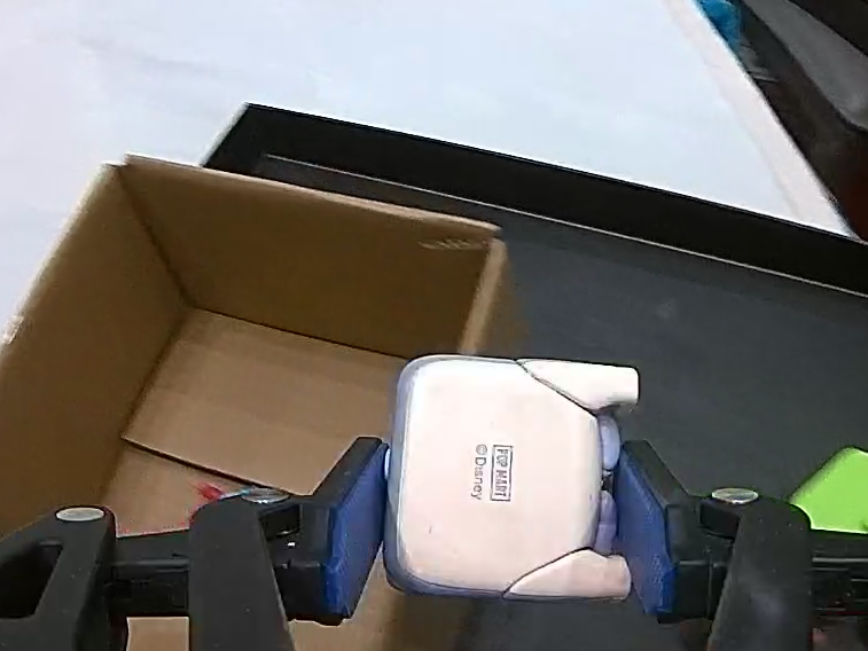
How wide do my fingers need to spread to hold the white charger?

1.2 inches.

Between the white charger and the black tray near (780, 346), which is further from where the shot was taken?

The black tray.

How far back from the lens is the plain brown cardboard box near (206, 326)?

13.6 inches.

